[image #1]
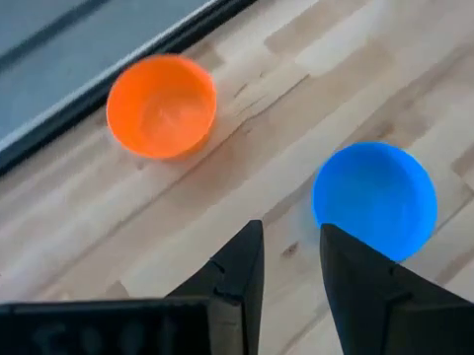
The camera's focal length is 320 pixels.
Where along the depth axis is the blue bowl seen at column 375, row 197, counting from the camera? About 34.1 cm.
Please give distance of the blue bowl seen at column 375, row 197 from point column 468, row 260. About 11.5 cm.
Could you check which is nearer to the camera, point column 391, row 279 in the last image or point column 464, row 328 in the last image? Point column 464, row 328 in the last image.
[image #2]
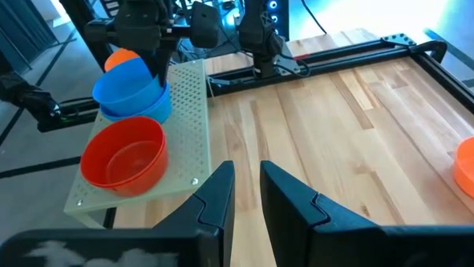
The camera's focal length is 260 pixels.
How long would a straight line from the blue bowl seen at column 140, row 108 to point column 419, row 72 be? About 63.2 cm.
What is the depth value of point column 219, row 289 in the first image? About 6.3 cm.
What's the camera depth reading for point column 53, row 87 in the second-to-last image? About 143.5 cm.
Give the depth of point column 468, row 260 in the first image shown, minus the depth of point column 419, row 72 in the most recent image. -31.4 cm.
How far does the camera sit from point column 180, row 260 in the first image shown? About 35.2 cm.
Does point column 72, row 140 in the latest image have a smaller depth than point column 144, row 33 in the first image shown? No.
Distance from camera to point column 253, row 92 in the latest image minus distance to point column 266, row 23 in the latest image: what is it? About 10.6 cm.
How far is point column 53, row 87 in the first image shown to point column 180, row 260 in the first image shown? About 138.2 cm.
